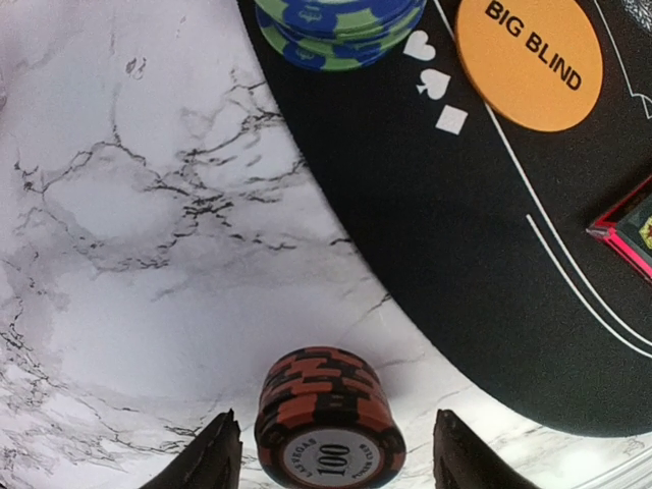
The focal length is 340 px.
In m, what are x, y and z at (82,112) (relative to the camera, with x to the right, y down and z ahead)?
(-0.081, -0.045, 0.084)

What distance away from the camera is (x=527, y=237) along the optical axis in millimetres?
90

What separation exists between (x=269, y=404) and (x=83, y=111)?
0.11 meters

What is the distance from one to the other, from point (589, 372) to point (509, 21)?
126 mm

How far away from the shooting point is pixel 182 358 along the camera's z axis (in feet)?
0.35

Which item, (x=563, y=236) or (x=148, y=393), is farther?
(x=148, y=393)

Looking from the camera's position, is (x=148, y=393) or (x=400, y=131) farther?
(x=148, y=393)

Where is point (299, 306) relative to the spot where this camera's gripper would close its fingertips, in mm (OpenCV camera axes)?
(-11, -37, 7)

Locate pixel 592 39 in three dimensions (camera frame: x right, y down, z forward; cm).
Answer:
(7.8, -6.3, 6.9)

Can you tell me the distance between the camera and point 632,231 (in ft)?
0.27

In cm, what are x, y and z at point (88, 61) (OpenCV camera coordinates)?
(-7.9, -6.1, 8.0)

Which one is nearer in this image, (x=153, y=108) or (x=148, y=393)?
(x=153, y=108)

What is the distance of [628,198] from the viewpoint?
0.276ft

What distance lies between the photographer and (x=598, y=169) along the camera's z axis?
0.273 feet

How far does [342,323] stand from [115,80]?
10.3 centimetres

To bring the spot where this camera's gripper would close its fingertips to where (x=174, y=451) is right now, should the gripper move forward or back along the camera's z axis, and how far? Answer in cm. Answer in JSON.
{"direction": "forward", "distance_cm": 2.9}

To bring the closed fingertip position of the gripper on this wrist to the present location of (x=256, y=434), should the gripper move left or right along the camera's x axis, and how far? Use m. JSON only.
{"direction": "left", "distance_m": 0.021}

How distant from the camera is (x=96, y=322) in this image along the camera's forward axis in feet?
0.34

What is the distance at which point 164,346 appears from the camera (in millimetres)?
106

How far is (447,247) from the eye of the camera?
9.2cm

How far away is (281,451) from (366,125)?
3.39 inches

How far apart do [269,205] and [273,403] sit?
5.3 cm

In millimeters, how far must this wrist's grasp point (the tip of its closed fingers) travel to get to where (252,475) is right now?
63

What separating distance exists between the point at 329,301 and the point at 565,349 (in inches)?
3.43

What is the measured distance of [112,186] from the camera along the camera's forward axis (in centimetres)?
9.1
